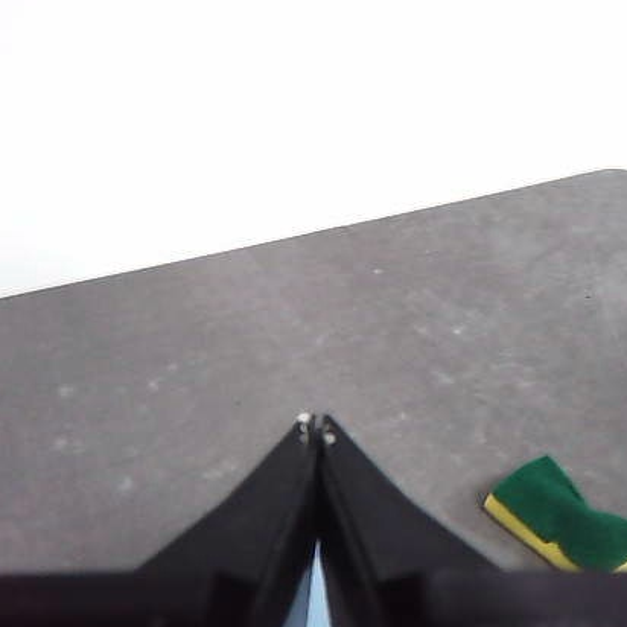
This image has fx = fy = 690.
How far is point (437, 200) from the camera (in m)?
1.024
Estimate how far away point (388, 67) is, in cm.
87.2
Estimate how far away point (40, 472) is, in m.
0.576
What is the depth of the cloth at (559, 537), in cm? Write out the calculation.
Actual size ≈ 5.3 cm
Opposite edges: (544, 559), (586, 501)
Size in pixels = √((586 - 544)² + (559 - 501)²) = 72 px
Distance = focal length · actual size / size in pixels = 690 · 5.3 / 72 = 50.8 cm
